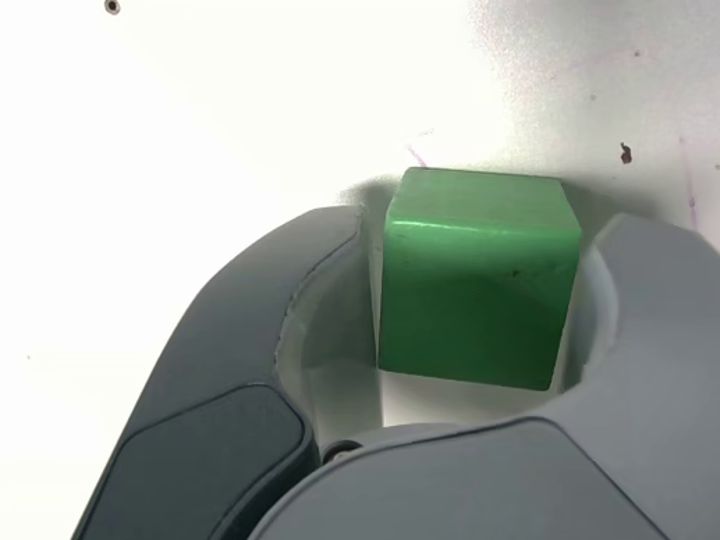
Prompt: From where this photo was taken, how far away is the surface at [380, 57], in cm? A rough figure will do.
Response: The depth is 14 centimeters.

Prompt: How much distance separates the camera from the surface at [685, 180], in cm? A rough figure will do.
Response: Estimated at 13 centimeters.

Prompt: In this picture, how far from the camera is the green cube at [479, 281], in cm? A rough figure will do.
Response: I'd say 11 centimeters.

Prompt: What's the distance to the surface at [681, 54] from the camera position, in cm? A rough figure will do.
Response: Its depth is about 12 centimeters.

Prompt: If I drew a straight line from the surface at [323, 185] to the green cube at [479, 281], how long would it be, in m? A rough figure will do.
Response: About 0.06 meters apart.

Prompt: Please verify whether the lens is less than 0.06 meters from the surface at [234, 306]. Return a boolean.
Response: false

